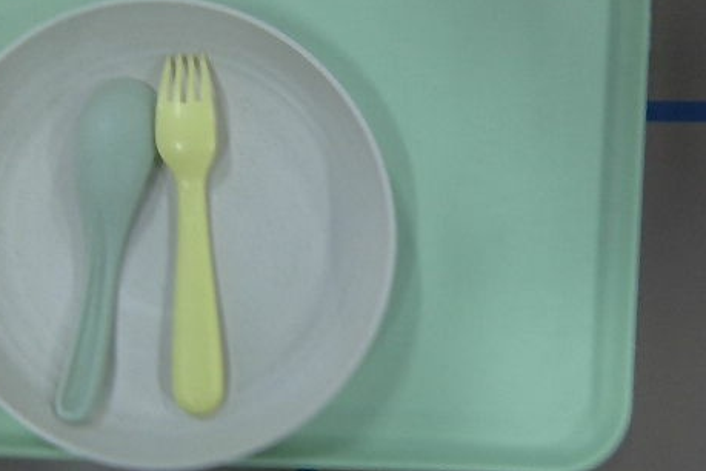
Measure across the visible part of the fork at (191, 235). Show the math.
Physical span ~ 16.4 cm
Edge pixels: (182, 56), (200, 414)
Apparent span = sqrt((200 - 182)**2 + (414 - 56)**2) = 358 px
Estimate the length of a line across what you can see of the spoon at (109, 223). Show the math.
Physical span ~ 15.0 cm
Edge pixels: (94, 411), (121, 79)
Apparent span = sqrt((121 - 94)**2 + (411 - 79)**2) = 333 px
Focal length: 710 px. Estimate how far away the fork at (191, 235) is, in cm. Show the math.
Distance = focal length * physical span / apparent span = 710 * 16.4 / 358 = 32.5 cm
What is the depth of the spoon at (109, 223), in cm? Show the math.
Distance = focal length * physical span / apparent span = 710 * 15.0 / 333 = 32.0 cm
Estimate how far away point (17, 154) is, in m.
0.321
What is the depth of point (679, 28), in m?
0.343
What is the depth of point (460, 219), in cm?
33.7
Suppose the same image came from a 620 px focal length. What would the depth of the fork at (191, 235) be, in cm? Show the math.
Distance = focal length * physical span / apparent span = 620 * 16.4 / 358 = 28.4 cm
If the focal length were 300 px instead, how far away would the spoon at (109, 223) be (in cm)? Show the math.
Distance = focal length * physical span / apparent span = 300 * 15.0 / 333 = 13.5 cm
